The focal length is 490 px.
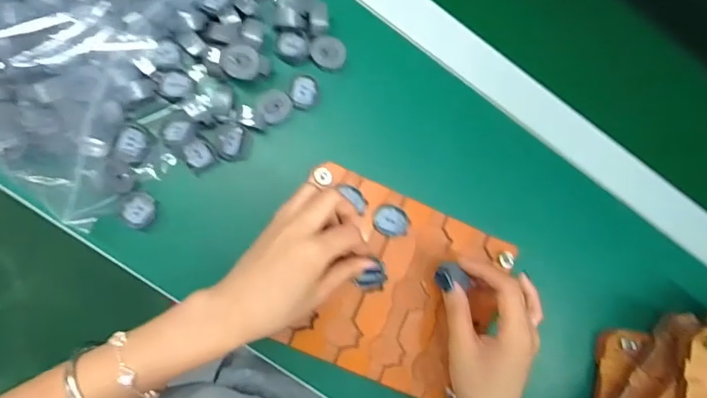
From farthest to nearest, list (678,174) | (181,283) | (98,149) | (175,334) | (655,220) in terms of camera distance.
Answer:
(678,174)
(655,220)
(181,283)
(98,149)
(175,334)

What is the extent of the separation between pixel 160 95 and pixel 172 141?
0.046 metres

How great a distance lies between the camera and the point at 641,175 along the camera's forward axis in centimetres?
46.3

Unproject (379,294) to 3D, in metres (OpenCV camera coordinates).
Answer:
(0.021, 0.078, 0.403)

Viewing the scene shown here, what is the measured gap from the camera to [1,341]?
1035 millimetres

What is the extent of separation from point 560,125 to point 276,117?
27.4 cm

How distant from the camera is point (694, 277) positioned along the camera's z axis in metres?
0.449

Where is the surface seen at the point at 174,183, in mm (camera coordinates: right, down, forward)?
(-144, -12, 398)

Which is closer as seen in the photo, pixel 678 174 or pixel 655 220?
pixel 655 220

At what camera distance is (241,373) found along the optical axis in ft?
1.519

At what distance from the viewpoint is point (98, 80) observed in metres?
0.364

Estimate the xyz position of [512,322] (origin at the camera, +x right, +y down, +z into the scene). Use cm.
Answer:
(11.3, 8.7, 34.9)

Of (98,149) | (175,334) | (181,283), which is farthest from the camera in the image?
(181,283)

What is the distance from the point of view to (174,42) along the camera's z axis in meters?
0.389

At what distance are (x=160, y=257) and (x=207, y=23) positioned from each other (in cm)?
19.0

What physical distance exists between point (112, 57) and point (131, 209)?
0.375 ft

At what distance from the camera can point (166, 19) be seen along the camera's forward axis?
0.376m

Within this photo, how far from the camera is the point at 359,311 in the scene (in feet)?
1.318

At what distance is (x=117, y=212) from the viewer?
1.242ft

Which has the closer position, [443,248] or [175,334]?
[175,334]

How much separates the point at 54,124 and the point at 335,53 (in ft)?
0.710

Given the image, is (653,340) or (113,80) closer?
(113,80)

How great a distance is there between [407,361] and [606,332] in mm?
182
